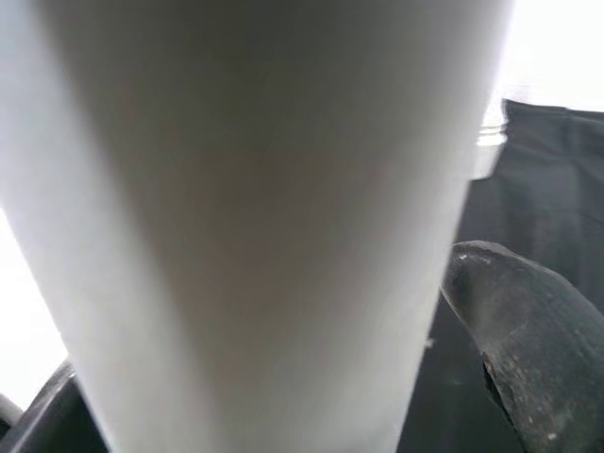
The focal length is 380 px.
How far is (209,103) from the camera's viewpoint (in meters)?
0.04

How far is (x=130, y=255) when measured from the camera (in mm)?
48

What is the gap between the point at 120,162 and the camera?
0.05m

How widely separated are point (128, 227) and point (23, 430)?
0.097 ft

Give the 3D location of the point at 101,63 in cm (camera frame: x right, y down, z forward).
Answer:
(-2.4, -1.9, 4.5)

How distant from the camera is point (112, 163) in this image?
0.159ft

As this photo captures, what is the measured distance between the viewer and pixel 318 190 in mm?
45

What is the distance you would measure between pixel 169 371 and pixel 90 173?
2.8 cm

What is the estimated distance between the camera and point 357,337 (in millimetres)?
51

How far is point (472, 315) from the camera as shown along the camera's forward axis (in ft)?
0.19

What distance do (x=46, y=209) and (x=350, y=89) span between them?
0.167 ft

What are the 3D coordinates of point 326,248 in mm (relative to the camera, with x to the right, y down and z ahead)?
(3, 3, 47)

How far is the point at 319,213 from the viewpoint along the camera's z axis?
46 millimetres

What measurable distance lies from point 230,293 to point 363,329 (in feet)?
0.06

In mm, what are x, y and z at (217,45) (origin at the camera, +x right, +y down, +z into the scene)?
(-9, -19, 41)

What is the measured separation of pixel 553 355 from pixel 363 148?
0.134 ft

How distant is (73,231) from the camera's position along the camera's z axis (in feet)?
0.18

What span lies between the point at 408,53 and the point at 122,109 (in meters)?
0.04
